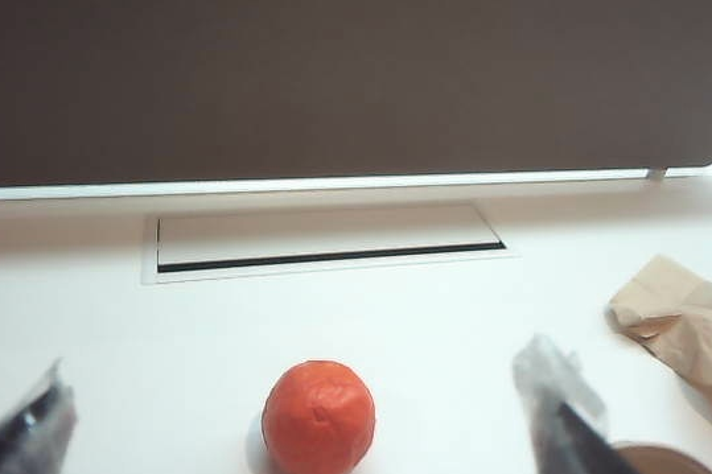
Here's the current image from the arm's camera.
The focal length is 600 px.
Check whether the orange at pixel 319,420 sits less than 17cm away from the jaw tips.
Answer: No.
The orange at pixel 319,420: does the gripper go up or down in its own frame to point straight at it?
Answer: Down.
